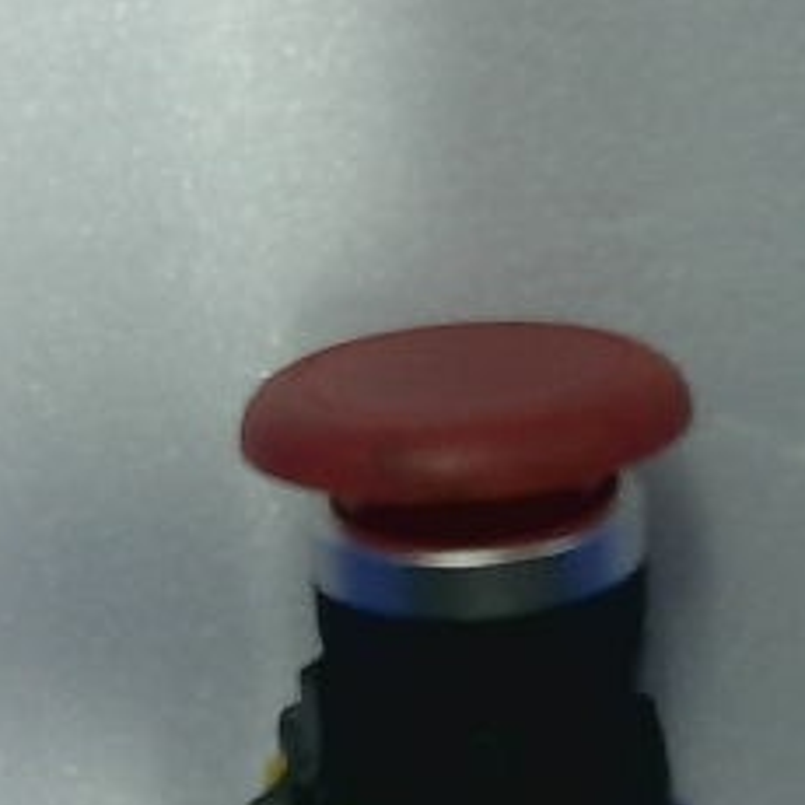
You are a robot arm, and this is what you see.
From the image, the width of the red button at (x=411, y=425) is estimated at 3.6 centimetres.
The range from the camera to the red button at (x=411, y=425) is 12.8 centimetres.
